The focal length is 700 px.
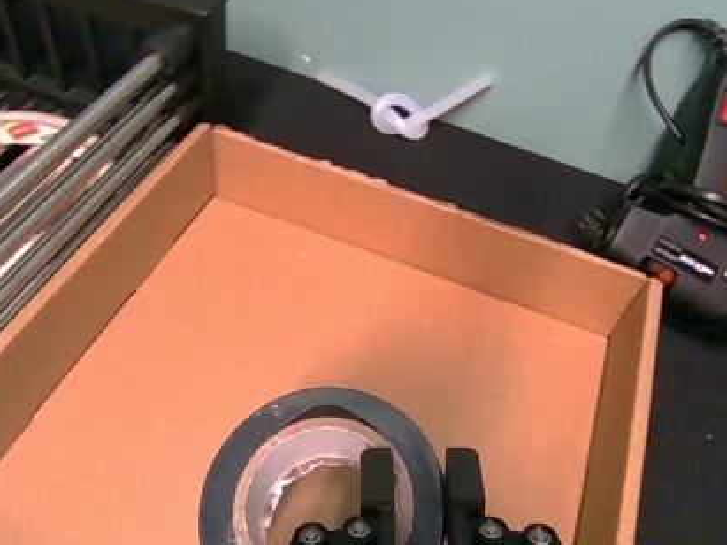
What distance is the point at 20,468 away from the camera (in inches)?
9.28

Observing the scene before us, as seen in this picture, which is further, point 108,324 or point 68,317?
point 108,324

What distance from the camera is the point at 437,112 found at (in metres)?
0.366

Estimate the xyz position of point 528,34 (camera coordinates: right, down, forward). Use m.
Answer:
(0.079, -0.115, 0.329)

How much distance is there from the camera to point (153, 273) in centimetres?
29.4

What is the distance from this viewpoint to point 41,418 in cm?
24.8

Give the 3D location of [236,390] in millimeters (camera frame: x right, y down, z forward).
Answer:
(-47, 43, 261)

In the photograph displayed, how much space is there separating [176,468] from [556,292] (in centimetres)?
16.2

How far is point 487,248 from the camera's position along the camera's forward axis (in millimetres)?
286

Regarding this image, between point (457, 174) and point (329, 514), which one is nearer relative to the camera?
point (329, 514)

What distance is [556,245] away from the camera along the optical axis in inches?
10.80

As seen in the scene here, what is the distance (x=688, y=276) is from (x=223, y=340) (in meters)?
0.191

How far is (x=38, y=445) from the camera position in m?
0.241

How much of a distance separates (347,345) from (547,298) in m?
0.087

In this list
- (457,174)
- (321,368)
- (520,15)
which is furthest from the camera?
(457,174)

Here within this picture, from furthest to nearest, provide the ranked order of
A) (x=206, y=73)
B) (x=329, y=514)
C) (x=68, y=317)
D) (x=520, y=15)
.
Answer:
(x=520, y=15) → (x=206, y=73) → (x=68, y=317) → (x=329, y=514)

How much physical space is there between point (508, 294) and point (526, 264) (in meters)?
0.020

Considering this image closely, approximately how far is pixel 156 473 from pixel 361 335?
0.092m

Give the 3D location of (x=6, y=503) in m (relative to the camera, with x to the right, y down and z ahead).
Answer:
(-0.114, 0.074, 0.228)

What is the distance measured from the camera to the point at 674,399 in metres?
0.276

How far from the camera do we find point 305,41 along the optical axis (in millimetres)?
389

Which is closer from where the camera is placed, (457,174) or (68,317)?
(68,317)
